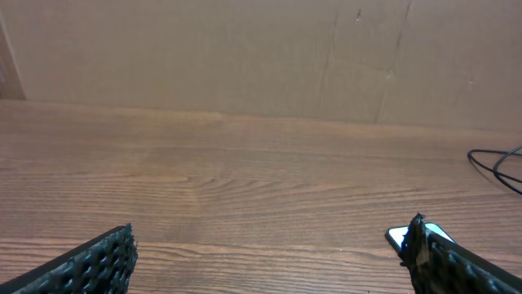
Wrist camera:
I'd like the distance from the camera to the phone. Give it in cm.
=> 32.0
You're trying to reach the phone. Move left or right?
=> right
